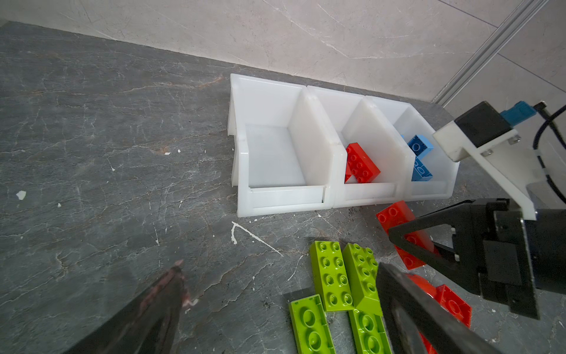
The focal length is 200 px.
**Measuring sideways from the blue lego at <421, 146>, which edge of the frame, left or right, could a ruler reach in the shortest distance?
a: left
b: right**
b

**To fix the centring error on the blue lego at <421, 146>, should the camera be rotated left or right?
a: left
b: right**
b

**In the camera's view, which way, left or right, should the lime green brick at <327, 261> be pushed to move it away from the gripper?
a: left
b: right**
b

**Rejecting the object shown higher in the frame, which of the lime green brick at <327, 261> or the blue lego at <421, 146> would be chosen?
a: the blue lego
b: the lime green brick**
b

